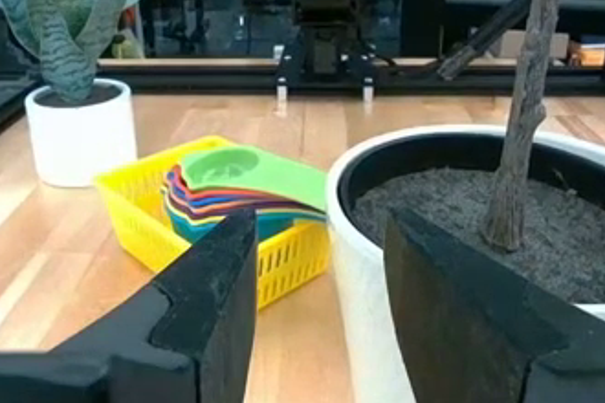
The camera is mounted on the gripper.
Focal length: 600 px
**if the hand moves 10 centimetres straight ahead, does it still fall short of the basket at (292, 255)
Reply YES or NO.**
YES

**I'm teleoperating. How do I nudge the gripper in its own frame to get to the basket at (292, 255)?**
right by 0.7 centimetres / down by 14.4 centimetres / forward by 22.0 centimetres

